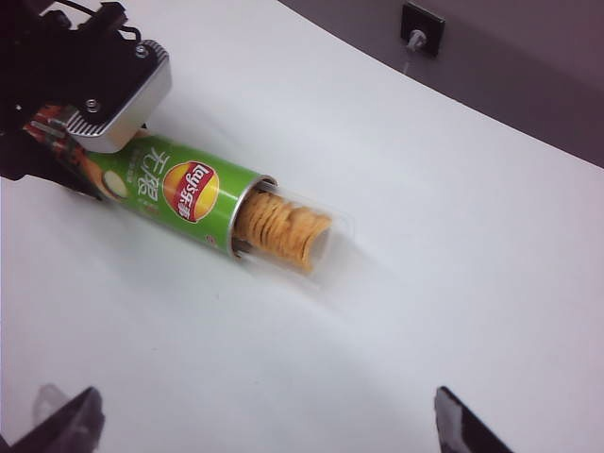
I'd like to know the distance between the dark wall plate at pixel column 422, row 28 and the tub at pixel column 180, row 189. In mm, please. A rough figure will do.
684 mm.

Can you tell how far the tub at pixel column 180, row 189 is from the camera in mm? A rough figure will do.
308 mm.

Quick one: depth of the dark wall plate at pixel column 422, row 28 in mm? A rough figure will do.
813 mm.

Estimate the real-world distance between the spot at column 373, row 222 and the spot at column 461, row 23. In mm, please. A rough figure will do.
563 mm.

Which is the far one, the spot at column 176, row 158 or the spot at column 304, row 74?
The spot at column 304, row 74.

closer to camera: the spot at column 461, row 23 or the spot at column 462, row 230?
The spot at column 462, row 230.

